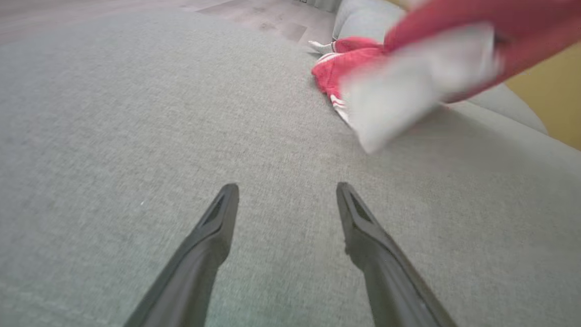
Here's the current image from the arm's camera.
[request] Is the surface at column 351, row 5 farther from the camera than the surface at column 21, row 34, or is it the other way around?
[reply] surface at column 351, row 5
[request] Distance from the surface at column 456, row 121 to the surface at column 13, row 225, in cm?
[reply] 40.2
[request] Camera-to-surface at column 33, row 209 range, in cm?
[reply] 12.0
[request] does the camera sit more than 23 centimeters from the surface at column 456, row 121
[reply] Yes.
[request] How much further away from here is the surface at column 524, row 309 than the surface at column 13, row 225, in cm?
[reply] 3.3
[request] Range to the surface at column 369, row 270, in cm?
[reply] 7.6
[request] How much distance lies between the surface at column 21, row 34 and the surface at column 524, row 309, point to point, in cm?
[reply] 153.5
